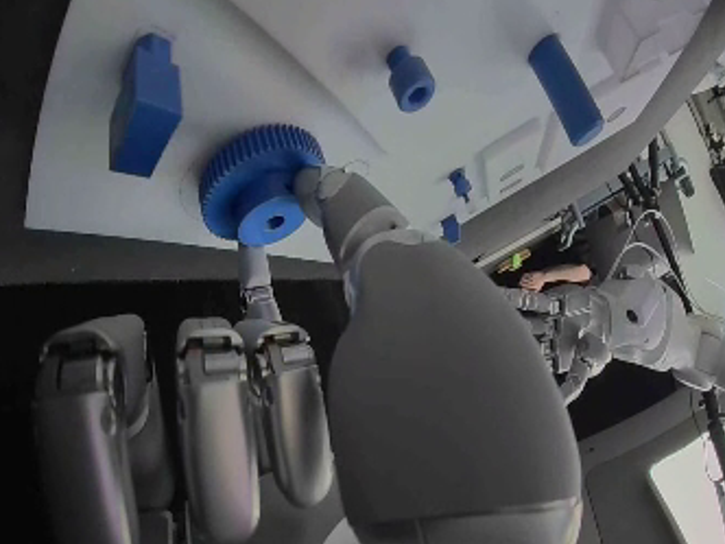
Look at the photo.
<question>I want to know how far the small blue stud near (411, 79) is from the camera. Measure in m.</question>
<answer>0.075 m</answer>
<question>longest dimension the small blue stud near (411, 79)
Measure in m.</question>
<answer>0.018 m</answer>
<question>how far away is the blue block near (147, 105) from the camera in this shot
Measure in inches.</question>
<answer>2.1 in</answer>
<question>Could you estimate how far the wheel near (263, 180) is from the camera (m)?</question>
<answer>0.119 m</answer>
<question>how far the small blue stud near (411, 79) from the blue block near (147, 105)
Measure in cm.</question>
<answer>6.9 cm</answer>
